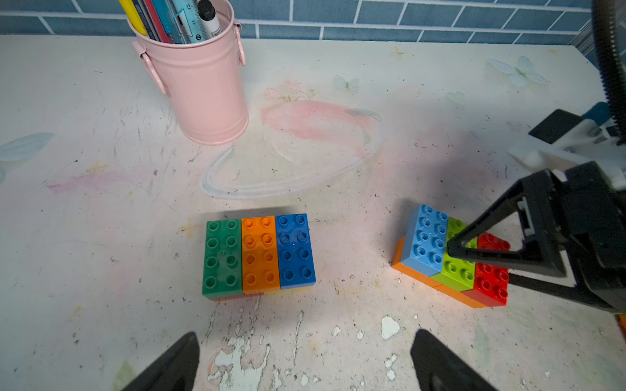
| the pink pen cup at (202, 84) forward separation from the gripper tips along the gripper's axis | 19.2 centimetres |
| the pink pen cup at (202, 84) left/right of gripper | left |
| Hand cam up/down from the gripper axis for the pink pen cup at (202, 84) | up |
